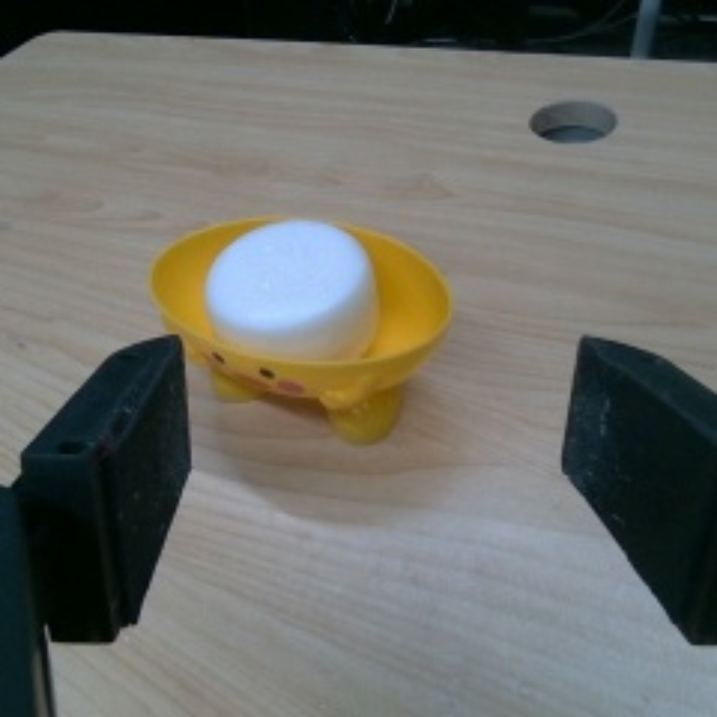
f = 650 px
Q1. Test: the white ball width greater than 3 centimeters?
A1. Yep.

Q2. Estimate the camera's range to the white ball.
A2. 23.4 centimeters.

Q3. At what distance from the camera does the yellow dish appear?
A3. 22.3 centimeters.

